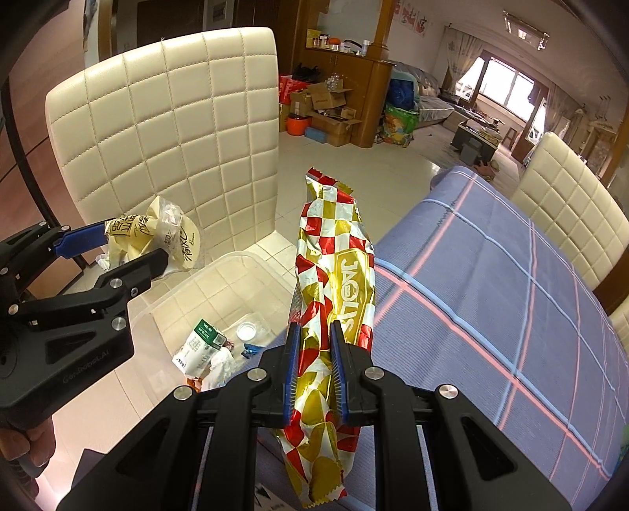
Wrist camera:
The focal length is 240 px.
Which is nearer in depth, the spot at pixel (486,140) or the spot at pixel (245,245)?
the spot at pixel (245,245)

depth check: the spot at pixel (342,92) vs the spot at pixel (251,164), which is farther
the spot at pixel (342,92)

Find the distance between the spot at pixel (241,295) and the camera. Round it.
52 centimetres

